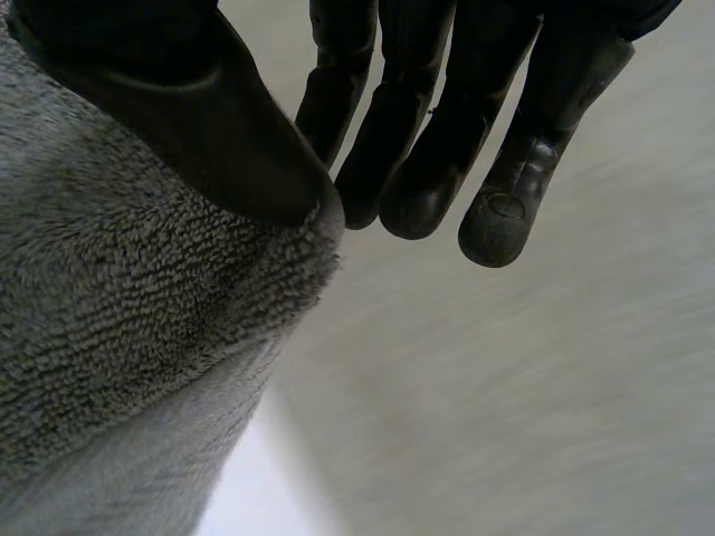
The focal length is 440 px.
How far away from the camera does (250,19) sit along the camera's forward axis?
2.060 ft

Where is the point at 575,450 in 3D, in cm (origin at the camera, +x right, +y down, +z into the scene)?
(26.2, 22.0, 51.5)

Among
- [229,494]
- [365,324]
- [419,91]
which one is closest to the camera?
[419,91]

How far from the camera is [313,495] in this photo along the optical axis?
0.58 m

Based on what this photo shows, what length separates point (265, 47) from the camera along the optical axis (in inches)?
24.51

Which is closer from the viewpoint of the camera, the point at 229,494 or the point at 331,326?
the point at 229,494

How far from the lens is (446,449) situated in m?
0.56

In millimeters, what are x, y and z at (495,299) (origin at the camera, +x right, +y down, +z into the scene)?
(174, 43, 539)

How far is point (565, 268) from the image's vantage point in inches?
20.30

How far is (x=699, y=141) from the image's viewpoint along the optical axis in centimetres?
47.6

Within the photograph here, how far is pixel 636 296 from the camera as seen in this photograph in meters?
0.49

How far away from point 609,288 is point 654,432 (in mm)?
169

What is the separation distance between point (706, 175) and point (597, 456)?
33.7cm

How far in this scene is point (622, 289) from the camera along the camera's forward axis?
49.9 centimetres

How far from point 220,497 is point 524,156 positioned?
46.0cm

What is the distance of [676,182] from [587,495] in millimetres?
373

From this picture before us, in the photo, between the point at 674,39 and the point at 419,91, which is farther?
the point at 674,39
